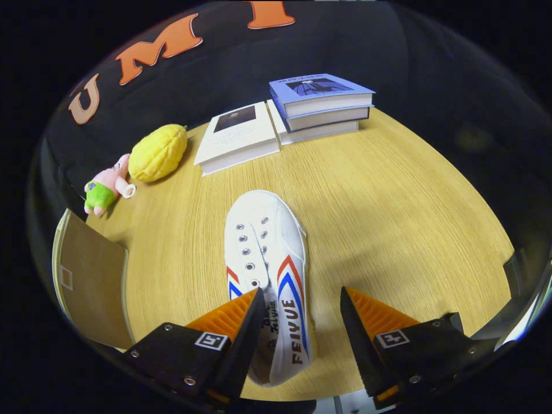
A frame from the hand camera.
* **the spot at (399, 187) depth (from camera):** 23cm
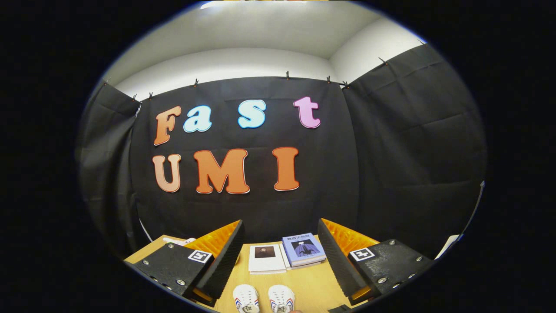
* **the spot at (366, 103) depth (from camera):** 95cm
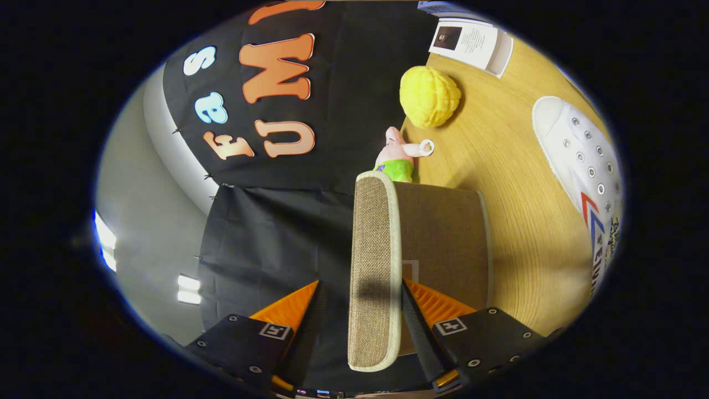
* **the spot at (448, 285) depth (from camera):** 18cm
